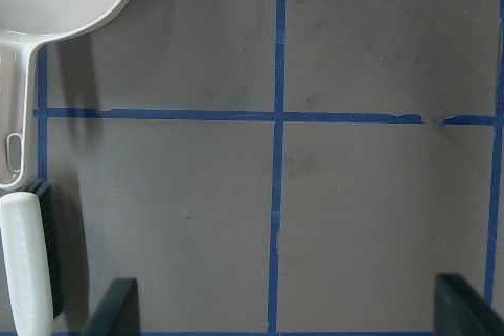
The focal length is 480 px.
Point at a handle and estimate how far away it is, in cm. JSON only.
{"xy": [17, 68], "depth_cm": 44.3}
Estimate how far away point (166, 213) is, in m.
0.508
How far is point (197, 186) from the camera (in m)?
0.508
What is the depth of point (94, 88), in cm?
49.8
